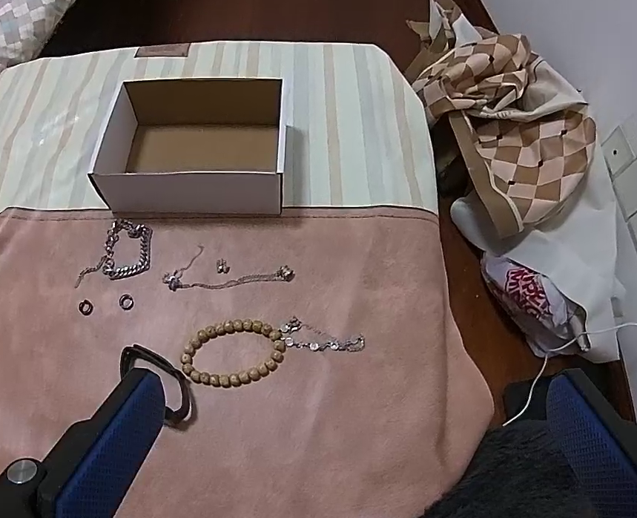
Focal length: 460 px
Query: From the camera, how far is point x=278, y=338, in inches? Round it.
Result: 15 in
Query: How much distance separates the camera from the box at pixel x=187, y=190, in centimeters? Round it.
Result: 40 cm
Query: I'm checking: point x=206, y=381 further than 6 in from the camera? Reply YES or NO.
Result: YES
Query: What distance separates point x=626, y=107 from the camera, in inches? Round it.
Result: 28 in
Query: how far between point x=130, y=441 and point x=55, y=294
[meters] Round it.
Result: 0.37 m
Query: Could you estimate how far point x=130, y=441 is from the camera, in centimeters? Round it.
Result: 9 cm
